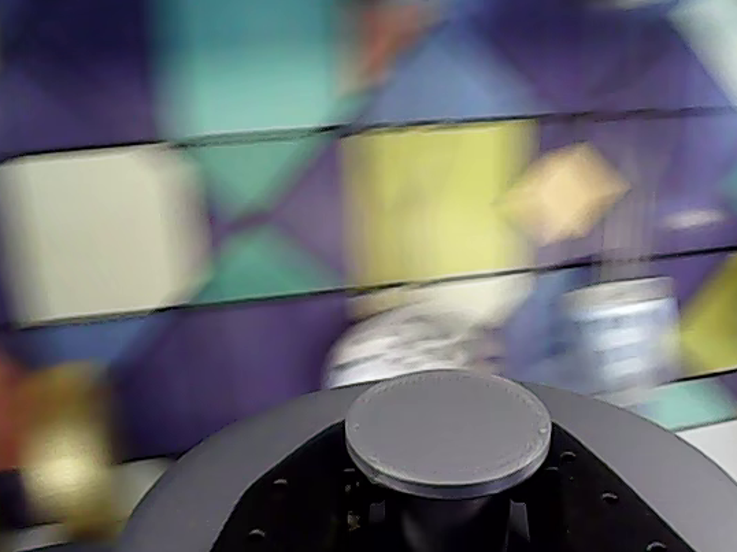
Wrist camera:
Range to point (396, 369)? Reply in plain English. Close to 13.5 in.
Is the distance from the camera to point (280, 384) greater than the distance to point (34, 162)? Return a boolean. true
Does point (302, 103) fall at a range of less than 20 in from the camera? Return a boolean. true
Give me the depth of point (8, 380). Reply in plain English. About 12.2 in.
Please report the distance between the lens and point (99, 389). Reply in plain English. Roughly 12.6 in from the viewpoint.
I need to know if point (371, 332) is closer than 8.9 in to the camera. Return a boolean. false
